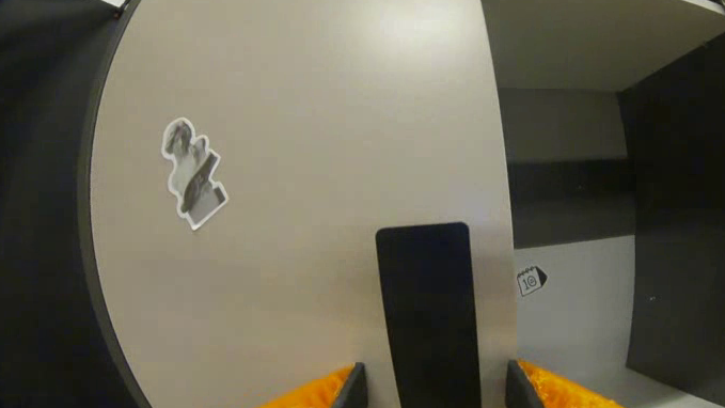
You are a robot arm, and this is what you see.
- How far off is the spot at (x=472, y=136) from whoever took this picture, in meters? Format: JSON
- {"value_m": 0.129}
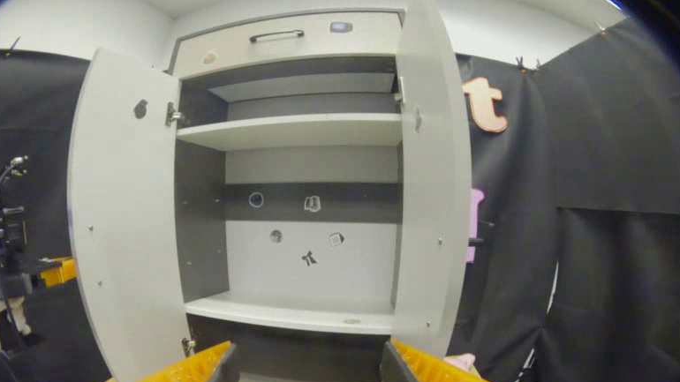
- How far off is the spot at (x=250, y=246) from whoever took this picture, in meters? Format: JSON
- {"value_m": 0.853}
